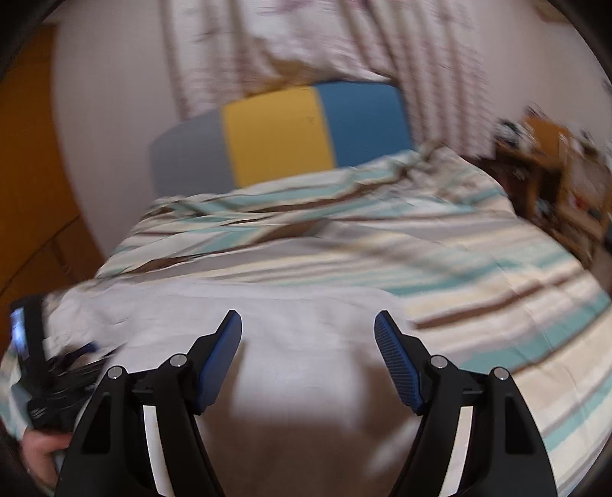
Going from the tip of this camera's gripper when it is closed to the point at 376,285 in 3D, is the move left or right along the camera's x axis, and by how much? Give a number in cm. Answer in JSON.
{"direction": "right", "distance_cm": 8.5}

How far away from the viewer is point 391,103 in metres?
0.819

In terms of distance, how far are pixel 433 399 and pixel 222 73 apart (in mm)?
1236

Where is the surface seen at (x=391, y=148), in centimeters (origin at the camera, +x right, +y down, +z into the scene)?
(36.3, -45.9, 87.7)

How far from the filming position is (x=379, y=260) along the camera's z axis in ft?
1.007

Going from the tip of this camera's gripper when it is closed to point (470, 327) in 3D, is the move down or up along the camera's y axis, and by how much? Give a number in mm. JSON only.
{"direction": "down", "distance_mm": 38}

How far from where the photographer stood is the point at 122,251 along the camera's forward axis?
1.883ft

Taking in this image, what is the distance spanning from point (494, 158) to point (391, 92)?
835mm

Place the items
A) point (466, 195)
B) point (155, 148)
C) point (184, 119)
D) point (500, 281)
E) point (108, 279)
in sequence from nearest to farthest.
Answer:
point (500, 281)
point (108, 279)
point (466, 195)
point (155, 148)
point (184, 119)

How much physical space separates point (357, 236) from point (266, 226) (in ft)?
0.641

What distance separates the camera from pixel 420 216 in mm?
370

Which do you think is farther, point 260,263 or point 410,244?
point 260,263

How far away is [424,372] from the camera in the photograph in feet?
0.215

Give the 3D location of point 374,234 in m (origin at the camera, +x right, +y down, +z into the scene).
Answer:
(0.097, -0.032, 0.323)

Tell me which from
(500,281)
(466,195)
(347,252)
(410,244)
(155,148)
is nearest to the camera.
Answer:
(500,281)

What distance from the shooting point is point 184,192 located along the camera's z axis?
2.802 feet

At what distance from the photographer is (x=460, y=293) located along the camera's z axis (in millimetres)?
235

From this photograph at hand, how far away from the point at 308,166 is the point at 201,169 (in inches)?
16.75

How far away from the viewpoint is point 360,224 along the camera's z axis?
0.352 meters

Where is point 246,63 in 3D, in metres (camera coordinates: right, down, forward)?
(-0.259, -0.840, 0.747)

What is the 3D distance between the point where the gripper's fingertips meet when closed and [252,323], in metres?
0.067

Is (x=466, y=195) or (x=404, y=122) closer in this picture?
(x=466, y=195)

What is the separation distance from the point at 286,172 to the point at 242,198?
196 mm

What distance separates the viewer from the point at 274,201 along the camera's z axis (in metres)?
0.808

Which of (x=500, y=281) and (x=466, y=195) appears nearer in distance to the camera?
(x=500, y=281)

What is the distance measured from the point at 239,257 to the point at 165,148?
78.6cm

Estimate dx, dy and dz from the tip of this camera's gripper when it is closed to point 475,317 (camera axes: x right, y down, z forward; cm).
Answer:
(18.4, 3.0, 7.3)
